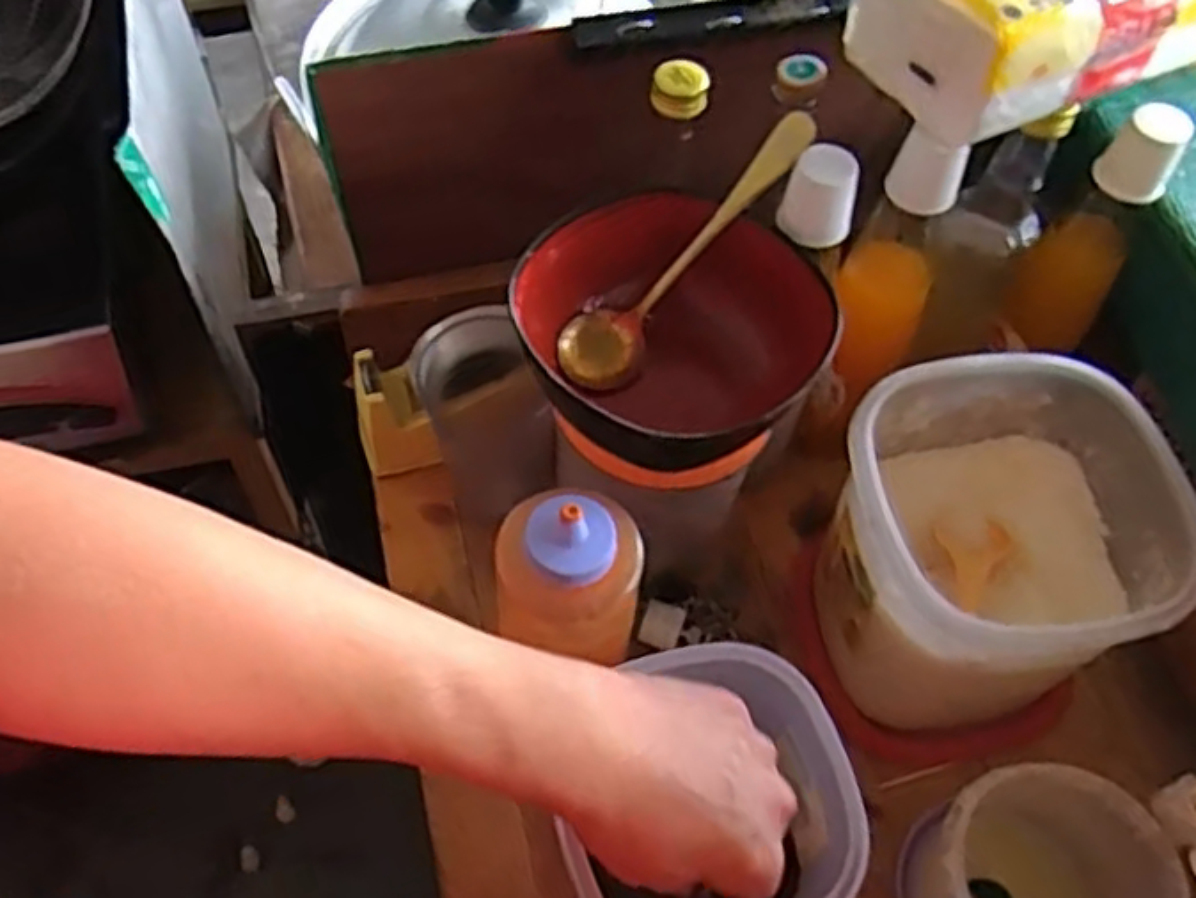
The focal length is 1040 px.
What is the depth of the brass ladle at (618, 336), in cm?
54.6
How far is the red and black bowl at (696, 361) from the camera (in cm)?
54.5
